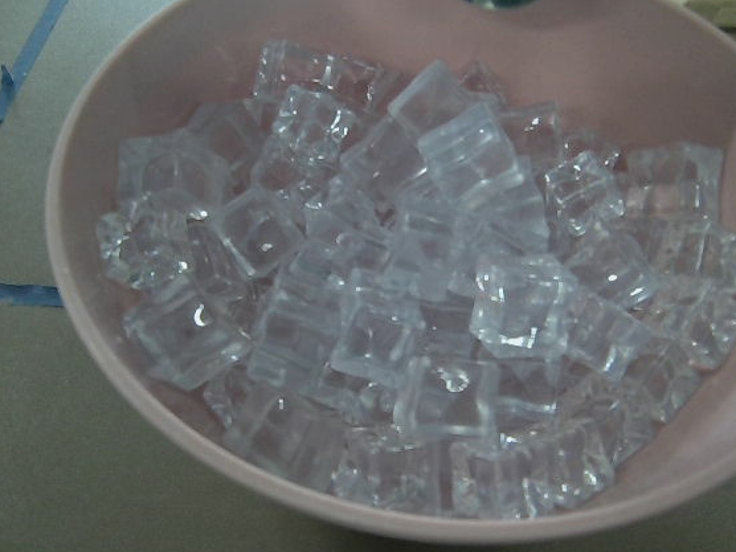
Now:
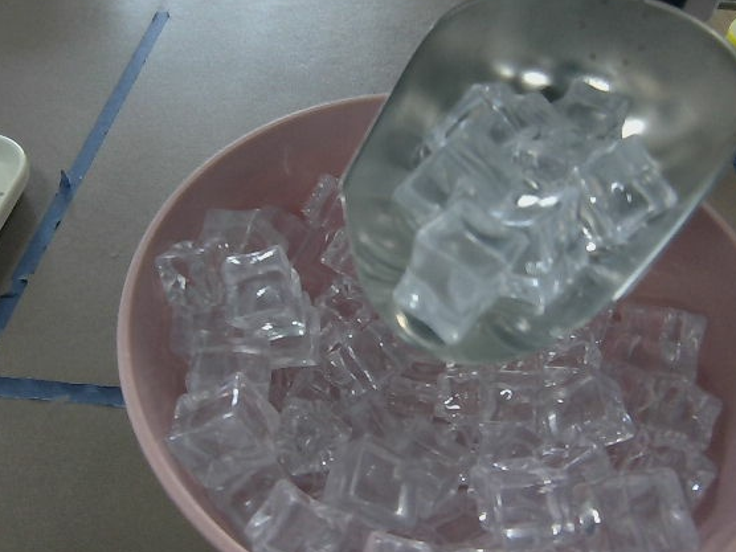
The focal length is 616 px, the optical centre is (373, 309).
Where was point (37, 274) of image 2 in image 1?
out of view
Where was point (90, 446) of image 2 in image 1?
[37, 349]
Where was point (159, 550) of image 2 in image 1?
[113, 452]
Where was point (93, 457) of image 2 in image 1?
[40, 359]
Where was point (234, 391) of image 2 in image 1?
moved
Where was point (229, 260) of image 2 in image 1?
moved
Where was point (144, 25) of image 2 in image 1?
out of view
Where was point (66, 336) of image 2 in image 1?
[10, 237]
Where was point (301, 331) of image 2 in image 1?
moved
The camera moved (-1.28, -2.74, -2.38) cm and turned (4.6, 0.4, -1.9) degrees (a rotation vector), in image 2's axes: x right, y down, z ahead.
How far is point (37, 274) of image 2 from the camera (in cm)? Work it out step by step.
Same point in image 1: out of view, so can't triangulate
Depth ~ 30.8 cm
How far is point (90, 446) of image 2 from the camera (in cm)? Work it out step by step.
Same point in image 1: (37, 349)
Lens distortion: small
Corrected for the turn = (37, 349) rotated by (-4.6, -0.4, 1.9) degrees = (27, 388)
Parallax in x = 27 - 90 = -63 px
Pixels from centre = 27 - 373 = -346 px
Depth = (focal length * move right - pixels from centre * move ahead) / parallax = (616 * (-1.28) - (-346) * (-2.38)) / (-63) = (-788.48 - 823.48) / (-63) = -1611.96 / (-63) = 25.6 cm
